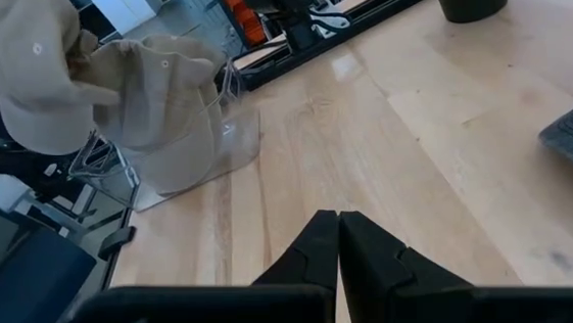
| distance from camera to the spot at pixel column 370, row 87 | 18 in |
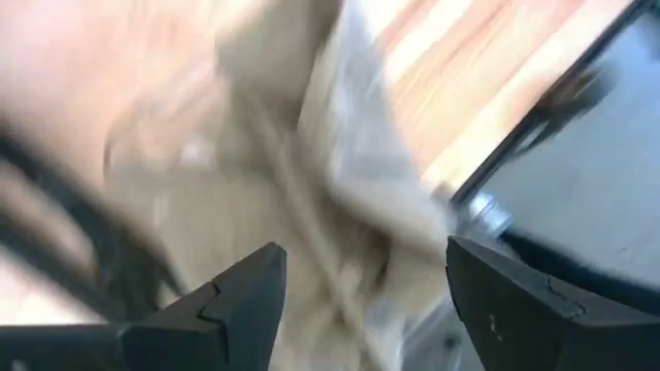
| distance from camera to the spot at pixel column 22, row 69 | 11 in |
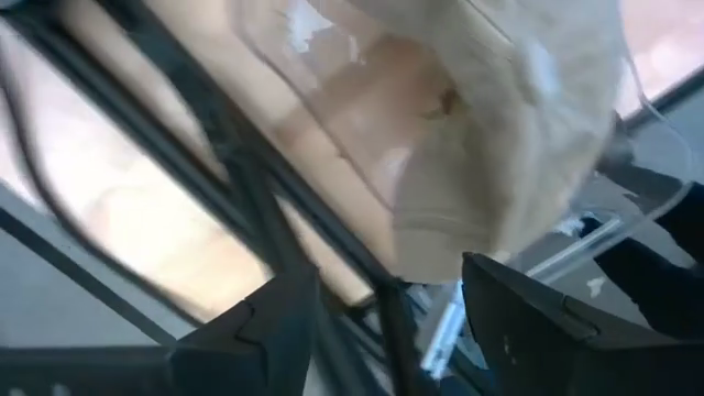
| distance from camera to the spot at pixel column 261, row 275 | 14 in |
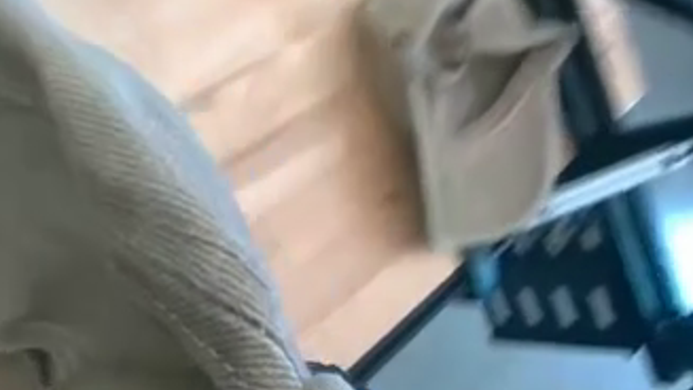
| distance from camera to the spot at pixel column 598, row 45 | 31 in |
